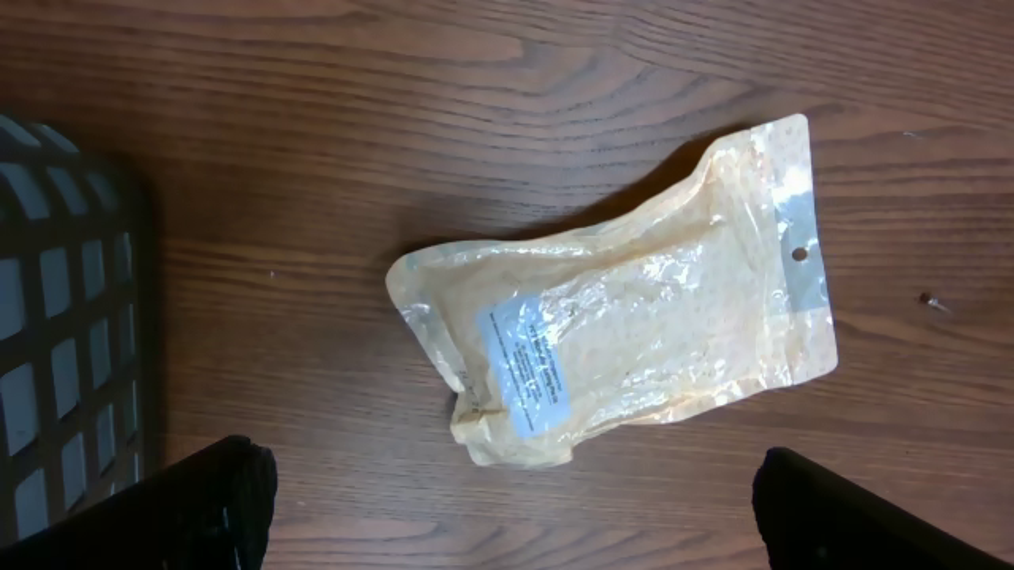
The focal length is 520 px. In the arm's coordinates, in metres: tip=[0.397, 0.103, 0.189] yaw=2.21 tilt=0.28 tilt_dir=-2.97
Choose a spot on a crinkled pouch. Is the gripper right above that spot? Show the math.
Crinkled pouch: pixel (628, 322)
Going straight down, the gripper lands at: (464, 285)
Gap right in the image ≈ 0.084 m
Gap up in the image ≈ -0.020 m
Image right, in the arm's axes = (cos(yaw), sin(yaw)) = (cos(2.21), sin(2.21)) = (-0.597, 0.803)
Image up, in the arm's axes = (-sin(yaw), cos(yaw)) = (-0.803, -0.597)
Move = gap right * image right + gap up * image up = 0.084 * (-0.597, 0.803) + (-0.020) * (-0.803, -0.597) = (-0.034, 0.079) m
Target = tip + move = (0.397, 0.103) + (-0.034, 0.079) = (0.363, 0.182) m
Distance to move = sqrt((-0.034)^2 + 0.079^2) = 0.086 m
Lined up (within 0.02 m)? 0.086 >= 0.02, so no
